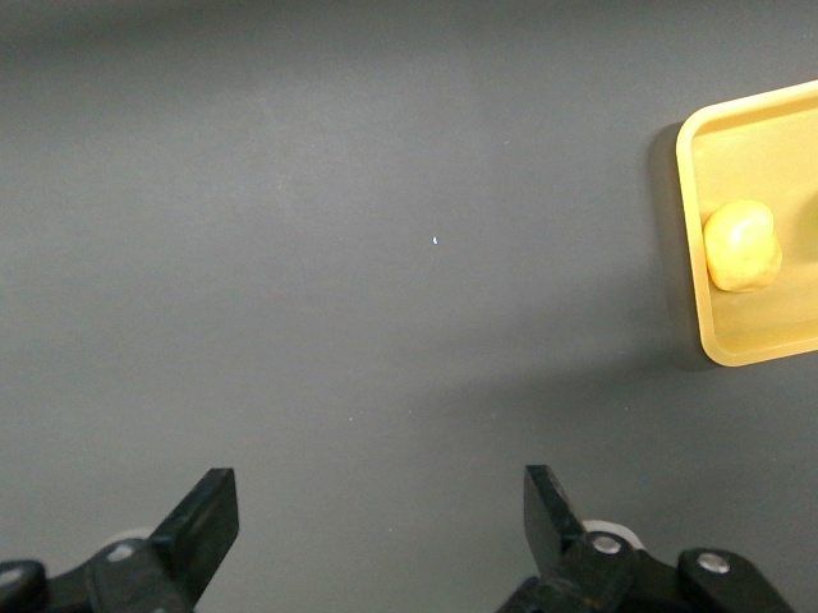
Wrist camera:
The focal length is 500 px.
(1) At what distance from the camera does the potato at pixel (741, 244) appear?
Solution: 46 centimeters.
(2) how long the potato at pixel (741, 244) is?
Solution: 9 centimeters.
